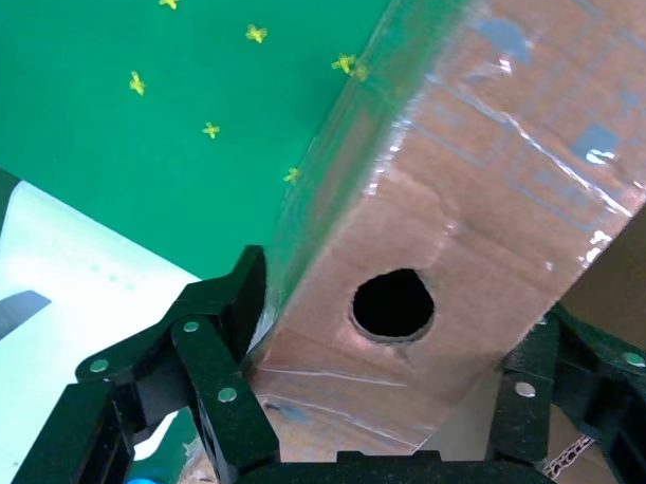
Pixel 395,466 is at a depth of 0.071 m.
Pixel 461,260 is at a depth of 0.096 m.
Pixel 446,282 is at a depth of 0.098 m.
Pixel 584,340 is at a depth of 0.109 m.
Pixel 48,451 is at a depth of 0.078 m.
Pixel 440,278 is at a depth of 0.098 m.
